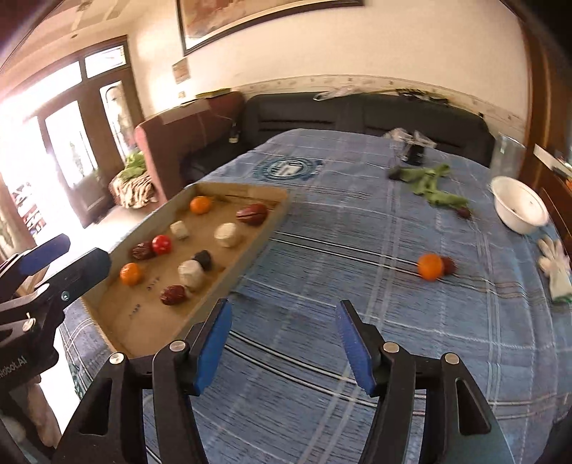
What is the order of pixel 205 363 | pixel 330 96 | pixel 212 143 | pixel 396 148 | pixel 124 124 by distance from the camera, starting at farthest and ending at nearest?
pixel 124 124
pixel 212 143
pixel 330 96
pixel 396 148
pixel 205 363

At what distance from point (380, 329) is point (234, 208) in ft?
0.937

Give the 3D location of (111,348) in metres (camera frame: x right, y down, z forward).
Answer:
(-0.166, 0.099, 0.146)

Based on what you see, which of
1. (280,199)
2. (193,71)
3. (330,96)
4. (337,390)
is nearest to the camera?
(337,390)

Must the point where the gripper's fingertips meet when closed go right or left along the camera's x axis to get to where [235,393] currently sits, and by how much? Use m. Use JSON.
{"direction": "left", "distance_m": 0.041}

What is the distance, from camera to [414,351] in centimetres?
15.8

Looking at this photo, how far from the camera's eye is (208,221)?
34.0cm

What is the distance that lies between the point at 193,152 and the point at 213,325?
1686 mm

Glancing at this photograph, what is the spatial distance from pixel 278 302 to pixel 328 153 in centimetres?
43.1

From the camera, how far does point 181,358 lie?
6.6 centimetres

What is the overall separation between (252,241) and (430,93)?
4.954 feet

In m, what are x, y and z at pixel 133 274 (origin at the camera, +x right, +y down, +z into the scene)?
(-0.201, 0.038, 0.245)

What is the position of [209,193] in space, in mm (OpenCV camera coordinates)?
(-136, -99, 388)

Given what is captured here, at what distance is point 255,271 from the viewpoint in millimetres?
259

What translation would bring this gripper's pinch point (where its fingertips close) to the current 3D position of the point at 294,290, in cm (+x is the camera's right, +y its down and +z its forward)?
(1.2, 1.0, 10.3)

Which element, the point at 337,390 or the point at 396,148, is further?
the point at 396,148

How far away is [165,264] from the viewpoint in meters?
0.277

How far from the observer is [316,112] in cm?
122.9

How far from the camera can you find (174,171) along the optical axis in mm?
1412

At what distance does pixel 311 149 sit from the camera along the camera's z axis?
1.776 feet

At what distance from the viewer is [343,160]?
472mm

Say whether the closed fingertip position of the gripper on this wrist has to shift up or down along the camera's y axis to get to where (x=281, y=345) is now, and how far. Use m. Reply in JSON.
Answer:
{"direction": "down", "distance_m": 0.054}

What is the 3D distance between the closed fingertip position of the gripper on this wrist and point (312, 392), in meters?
0.090

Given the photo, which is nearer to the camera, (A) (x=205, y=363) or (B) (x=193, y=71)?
(A) (x=205, y=363)

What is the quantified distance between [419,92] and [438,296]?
56.75 inches

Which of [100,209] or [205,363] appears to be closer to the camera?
[205,363]

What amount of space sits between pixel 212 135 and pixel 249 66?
0.742 m
